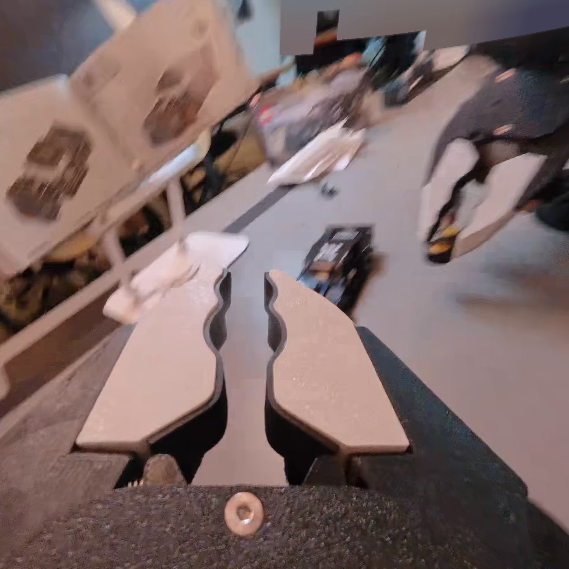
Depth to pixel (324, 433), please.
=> Relative to the camera, pixel (324, 433) sits at a depth of 6.5 centimetres.
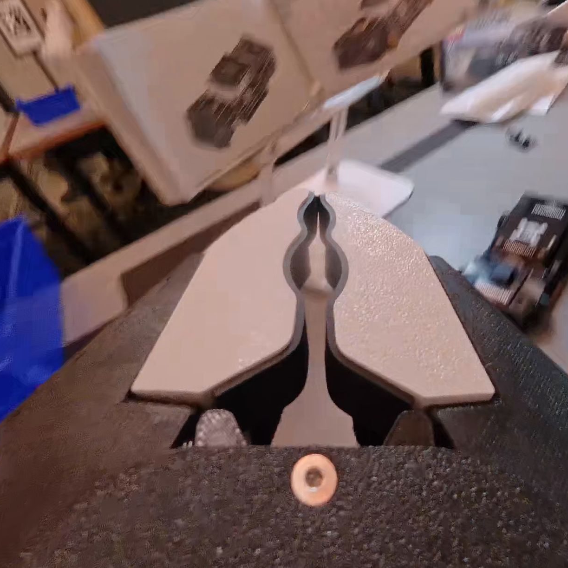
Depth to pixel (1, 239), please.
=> Relative to the camera, pixel (1, 239) sits at a depth of 55.1 centimetres.
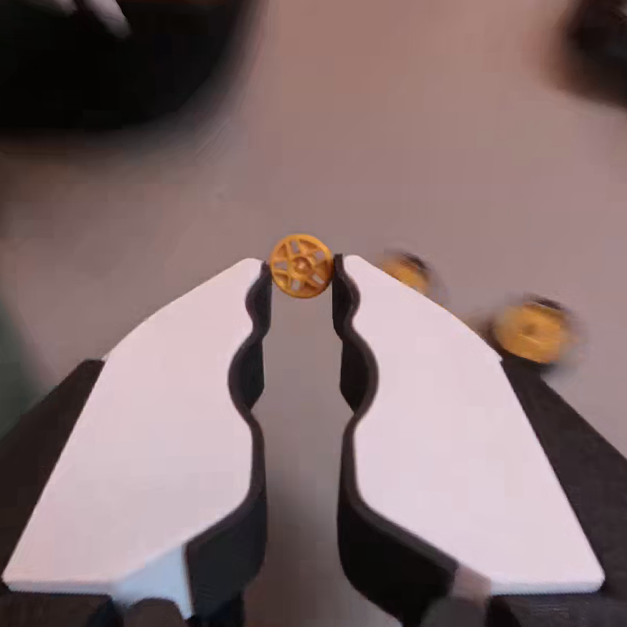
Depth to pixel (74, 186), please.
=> Relative to the camera, pixel (74, 186) sits at a depth of 27.9 centimetres.
